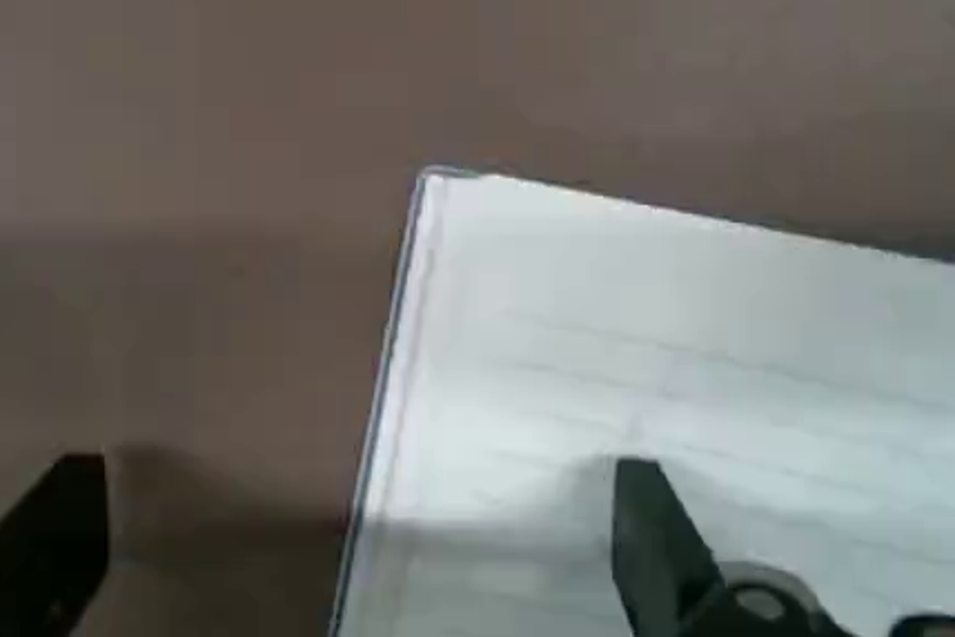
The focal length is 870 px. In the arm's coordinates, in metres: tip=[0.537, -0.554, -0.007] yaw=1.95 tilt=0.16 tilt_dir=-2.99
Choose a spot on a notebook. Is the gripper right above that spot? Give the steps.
Notebook: at (880, 424)
Where the gripper would land: (365, 470)
Error right in the image ≈ 0.088 m
Error up in the image ≈ 0.009 m
Image right, in the arm's axes = (cos(yaw), sin(yaw)) = (cos(1.95), sin(1.95)) = (-0.370, 0.929)
Image up, in the arm's axes = (-sin(yaw), cos(yaw)) = (-0.929, -0.370)
Move = error right × image right + error up × image up = 0.088 × (-0.370, 0.929) + 0.009 × (-0.929, -0.370) = (-0.041, 0.078) m
Target = tip + move = (0.537, -0.554) + (-0.041, 0.078) = (0.496, -0.476) m
Length of the move = √((-0.041)² + 0.078²) = 0.088 m
Lined up (within 0.02 m)? 0.088 ≥ 0.02, so no
